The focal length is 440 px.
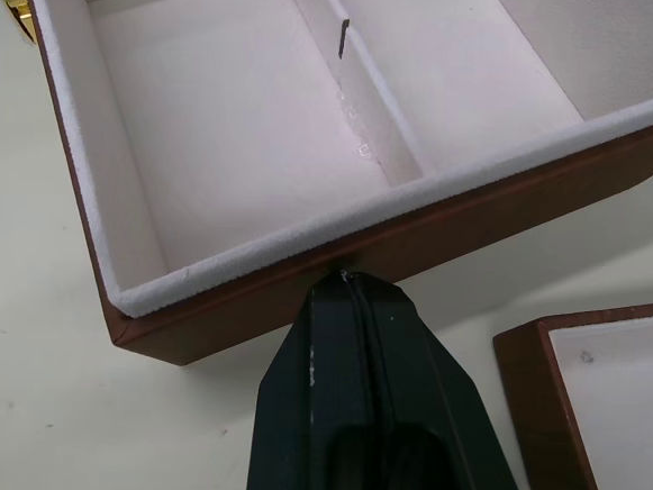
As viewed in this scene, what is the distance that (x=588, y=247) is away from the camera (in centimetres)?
14.9

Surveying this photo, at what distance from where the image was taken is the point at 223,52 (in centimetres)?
16.2

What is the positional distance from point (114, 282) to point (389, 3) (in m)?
0.16

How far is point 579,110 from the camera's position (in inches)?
6.49

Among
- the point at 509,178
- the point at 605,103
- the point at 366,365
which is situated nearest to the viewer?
the point at 366,365

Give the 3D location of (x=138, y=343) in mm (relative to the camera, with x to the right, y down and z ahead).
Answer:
(-36, 19, 83)

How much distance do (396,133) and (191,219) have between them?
0.228 ft

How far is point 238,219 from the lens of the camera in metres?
0.14

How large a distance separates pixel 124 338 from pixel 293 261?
0.04m

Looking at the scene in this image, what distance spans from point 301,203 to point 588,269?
0.10 meters

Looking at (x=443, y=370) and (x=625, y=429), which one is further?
(x=625, y=429)

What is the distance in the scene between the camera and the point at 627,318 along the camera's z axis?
0.395 ft

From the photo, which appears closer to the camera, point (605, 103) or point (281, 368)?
point (281, 368)

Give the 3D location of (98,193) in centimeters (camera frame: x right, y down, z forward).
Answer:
(-4.4, -1.0, 8.3)

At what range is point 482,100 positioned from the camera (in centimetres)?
16.6

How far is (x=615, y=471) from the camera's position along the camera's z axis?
0.12 m

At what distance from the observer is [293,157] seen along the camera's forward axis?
0.493ft

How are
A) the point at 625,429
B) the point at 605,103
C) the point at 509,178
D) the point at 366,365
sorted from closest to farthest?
the point at 366,365 → the point at 509,178 → the point at 625,429 → the point at 605,103

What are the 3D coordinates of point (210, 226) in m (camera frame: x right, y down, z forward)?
(-0.037, -0.006, 0.141)

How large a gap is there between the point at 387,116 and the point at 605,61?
0.08m

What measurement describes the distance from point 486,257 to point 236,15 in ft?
0.42

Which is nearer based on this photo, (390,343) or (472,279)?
(390,343)

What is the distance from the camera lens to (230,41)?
164 millimetres
